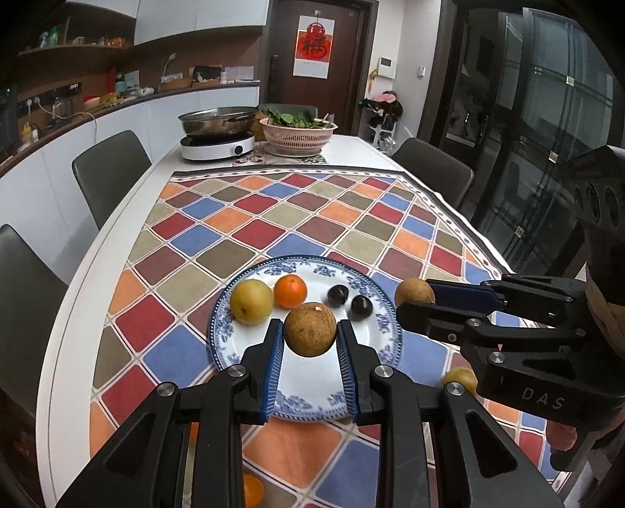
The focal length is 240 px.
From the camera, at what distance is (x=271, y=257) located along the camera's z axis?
1.155ft

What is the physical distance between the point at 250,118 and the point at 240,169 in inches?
6.61

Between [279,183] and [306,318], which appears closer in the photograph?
[306,318]

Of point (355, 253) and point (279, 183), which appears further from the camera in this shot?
point (279, 183)

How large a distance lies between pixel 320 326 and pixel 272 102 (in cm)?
235.2

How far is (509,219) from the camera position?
1047 millimetres

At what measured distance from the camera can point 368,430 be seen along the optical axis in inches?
7.34

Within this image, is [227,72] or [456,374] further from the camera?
[227,72]

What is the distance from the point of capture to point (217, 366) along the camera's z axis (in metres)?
0.21

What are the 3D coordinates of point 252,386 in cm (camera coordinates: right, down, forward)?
(-2.0, 4.2, 7.5)

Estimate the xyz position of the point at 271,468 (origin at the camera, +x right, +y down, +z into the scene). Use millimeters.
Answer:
(-34, 178, 153)

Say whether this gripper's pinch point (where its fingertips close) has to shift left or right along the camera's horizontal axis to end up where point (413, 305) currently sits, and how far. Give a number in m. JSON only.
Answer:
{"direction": "right", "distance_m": 0.056}

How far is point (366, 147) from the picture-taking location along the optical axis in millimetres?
937

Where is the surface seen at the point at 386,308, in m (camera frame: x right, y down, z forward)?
(0.095, 0.053, 0.284)

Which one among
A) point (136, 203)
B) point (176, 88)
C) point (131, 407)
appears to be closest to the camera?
point (131, 407)

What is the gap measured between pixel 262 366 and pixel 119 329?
0.27 meters

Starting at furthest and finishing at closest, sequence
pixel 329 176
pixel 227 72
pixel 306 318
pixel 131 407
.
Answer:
pixel 227 72 > pixel 329 176 > pixel 131 407 > pixel 306 318

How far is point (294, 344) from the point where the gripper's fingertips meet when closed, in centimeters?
2.5

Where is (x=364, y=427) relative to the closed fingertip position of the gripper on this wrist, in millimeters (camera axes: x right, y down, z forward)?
(53, 121, 58)

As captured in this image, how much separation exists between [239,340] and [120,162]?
0.80 m

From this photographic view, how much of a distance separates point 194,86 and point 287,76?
33.99 inches

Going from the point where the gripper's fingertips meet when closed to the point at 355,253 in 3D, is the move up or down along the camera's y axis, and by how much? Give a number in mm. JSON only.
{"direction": "up", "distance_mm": 54}

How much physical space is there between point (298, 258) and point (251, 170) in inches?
15.09

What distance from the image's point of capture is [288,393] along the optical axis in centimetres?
20.3

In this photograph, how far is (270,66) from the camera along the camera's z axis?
1585mm

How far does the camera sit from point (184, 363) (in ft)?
0.71

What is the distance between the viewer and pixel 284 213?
0.45 meters
